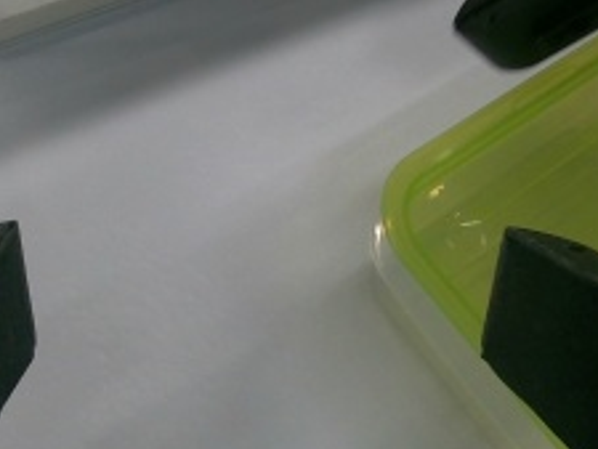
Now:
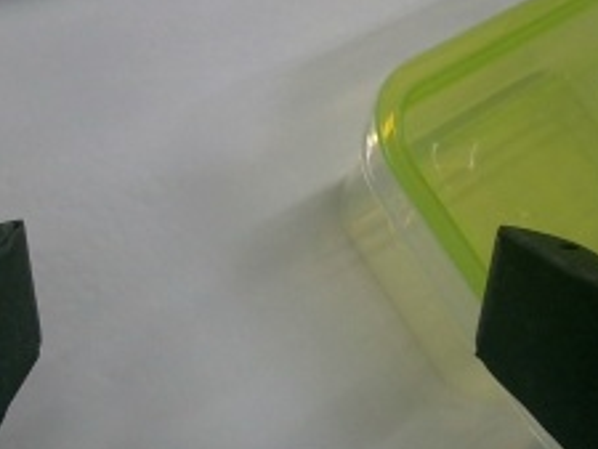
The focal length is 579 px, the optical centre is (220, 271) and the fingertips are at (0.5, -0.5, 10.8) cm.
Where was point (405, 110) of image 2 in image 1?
[410, 200]
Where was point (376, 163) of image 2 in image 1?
[384, 251]
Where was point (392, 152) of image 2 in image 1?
[399, 241]
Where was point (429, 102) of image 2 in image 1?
[437, 188]
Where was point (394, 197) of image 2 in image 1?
[406, 284]
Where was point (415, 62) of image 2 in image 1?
[421, 152]
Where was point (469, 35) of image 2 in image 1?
[471, 122]
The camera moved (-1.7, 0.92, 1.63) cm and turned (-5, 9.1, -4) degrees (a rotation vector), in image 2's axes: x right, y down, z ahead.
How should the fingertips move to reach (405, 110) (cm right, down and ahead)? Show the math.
In image 1: (410, 200)
Lens distortion: small
With the camera's turn undone = (410, 200) rotated by (5, -9.1, 4) degrees = (320, 162)
Parallax in x = 320 - 405 = -85 px
Pixels from centre = 320 - 220 = 100 px
Depth = (focal length × move right - pixels from centre × move ahead) / parallax = (579 × (-1.7) - 100 × 1.63) / (-85) = (-984.3 - 163) / (-85) = -1147.3 / (-85) = 13.5 cm
Right of the camera = (x - centre x) × depth / focal length = (405 - 220) × 13.5 / 579 = 4.3 cm
Down from the camera = (y - centre y) × depth / focal length = (110 - 271) × 13.5 / 579 = -3.8 cm
From the fingertips = (right, down, depth) - fingertips = (4.3, -3.8, 13.5) - (0.5, -0.5, 10.8) = (3.8, -3.3, 2.7) cm
Is that point where the fingertips would close? no
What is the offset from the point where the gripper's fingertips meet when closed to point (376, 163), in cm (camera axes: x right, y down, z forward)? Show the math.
In image 1: (384, 251)
Lens distortion: small
With the camera's turn undone = (384, 251) rotated by (5, -9.1, 4) degrees = (292, 210)
Parallax in x = 292 - 376 = -84 px
Pixels from centre = 292 - 220 = 72 px
Depth = (focal length × move right - pixels from centre × move ahead) / parallax = (579 × (-1.7) - 72 × 1.63) / (-84) = (-984.3 - 117.36) / (-84) = -1101.66 / (-84) = 13.1 cm
Right of the camera = (x - centre x) × depth / focal length = (376 - 220) × 13.1 / 579 = 3.5 cm
Down from the camera = (y - centre y) × depth / focal length = (163 - 271) × 13.1 / 579 = -2.4 cm
From the fingertips = (right, down, depth) - fingertips = (3.5, -2.4, 13.1) - (0.5, -0.5, 10.8) = (3.0, -1.9, 2.3) cm
Is that point where the fingertips would close? no
